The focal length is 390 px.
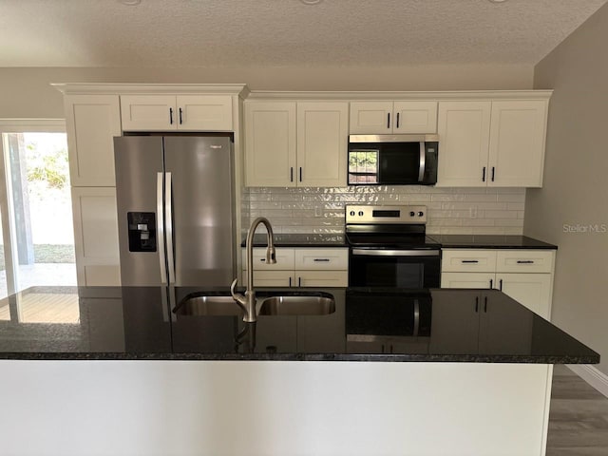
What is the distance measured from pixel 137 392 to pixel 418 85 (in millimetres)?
3354

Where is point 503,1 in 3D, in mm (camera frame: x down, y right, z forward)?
(-1453, 1282, 2471)

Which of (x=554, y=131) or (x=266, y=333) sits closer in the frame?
(x=266, y=333)

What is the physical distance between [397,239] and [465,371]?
2197 millimetres

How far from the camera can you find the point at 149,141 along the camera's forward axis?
9.20 ft

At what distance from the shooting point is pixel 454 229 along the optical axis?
369 cm

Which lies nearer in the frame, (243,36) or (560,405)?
(560,405)

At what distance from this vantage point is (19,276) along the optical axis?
13.0 ft

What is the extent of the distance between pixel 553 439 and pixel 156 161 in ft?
9.95

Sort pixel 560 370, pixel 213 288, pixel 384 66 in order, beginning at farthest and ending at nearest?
pixel 384 66 > pixel 560 370 > pixel 213 288

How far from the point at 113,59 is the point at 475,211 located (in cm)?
359

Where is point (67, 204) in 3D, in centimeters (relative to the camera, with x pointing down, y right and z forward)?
(-23, -235, 383)

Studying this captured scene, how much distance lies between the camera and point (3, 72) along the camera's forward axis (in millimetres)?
3529

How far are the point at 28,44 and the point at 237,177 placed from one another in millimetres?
1975

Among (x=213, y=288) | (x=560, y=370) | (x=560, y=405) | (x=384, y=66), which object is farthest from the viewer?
(x=384, y=66)

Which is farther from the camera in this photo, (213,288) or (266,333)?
(213,288)

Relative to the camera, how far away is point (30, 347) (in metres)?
1.17

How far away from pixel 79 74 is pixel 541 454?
4270mm

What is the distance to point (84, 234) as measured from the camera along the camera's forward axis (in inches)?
125

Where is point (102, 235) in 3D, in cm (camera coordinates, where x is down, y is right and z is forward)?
(6, -167, 319)

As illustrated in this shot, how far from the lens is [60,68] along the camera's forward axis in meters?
3.55

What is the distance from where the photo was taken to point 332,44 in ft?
10.2

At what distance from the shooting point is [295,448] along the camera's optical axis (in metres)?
1.27
